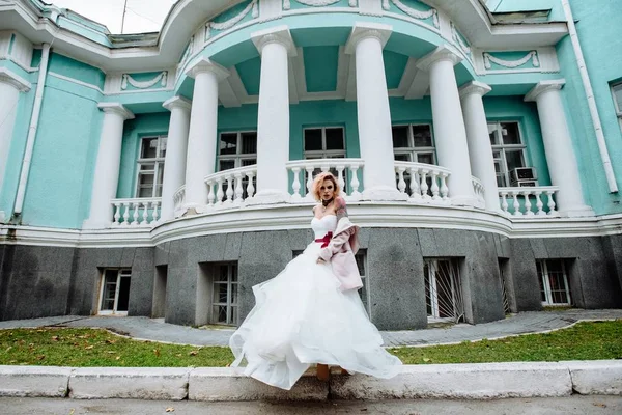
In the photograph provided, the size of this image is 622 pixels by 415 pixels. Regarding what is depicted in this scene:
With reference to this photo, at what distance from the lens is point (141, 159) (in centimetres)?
994

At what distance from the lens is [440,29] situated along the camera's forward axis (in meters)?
7.50

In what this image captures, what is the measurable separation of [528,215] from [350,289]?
728cm

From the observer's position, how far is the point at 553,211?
8.16 metres

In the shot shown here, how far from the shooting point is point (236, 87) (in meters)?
9.34

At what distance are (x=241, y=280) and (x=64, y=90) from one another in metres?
7.60

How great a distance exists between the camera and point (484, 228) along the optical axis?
260 inches

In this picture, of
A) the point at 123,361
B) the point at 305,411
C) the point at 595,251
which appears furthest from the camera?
the point at 595,251

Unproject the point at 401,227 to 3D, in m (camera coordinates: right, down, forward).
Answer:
(1.66, 0.37, 5.86)

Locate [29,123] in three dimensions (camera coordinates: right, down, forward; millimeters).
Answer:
(-7088, -2102, 8070)

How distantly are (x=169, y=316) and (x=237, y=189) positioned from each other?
2.93 meters

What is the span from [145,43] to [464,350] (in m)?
10.9

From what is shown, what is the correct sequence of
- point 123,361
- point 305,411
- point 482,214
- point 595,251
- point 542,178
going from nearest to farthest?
point 305,411 → point 123,361 → point 482,214 → point 595,251 → point 542,178

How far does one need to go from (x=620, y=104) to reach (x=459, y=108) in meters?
4.41

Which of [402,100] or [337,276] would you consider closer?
[337,276]

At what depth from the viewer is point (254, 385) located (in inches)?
109

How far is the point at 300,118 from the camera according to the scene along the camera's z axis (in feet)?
32.4

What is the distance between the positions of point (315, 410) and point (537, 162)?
9.78 metres

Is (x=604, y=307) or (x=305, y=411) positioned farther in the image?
(x=604, y=307)

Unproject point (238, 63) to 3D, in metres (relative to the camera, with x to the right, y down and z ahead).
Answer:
(-1.90, -3.78, 8.44)

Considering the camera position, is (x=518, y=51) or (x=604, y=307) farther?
(x=518, y=51)

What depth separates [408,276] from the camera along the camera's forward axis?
5598 millimetres

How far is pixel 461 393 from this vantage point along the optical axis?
108 inches
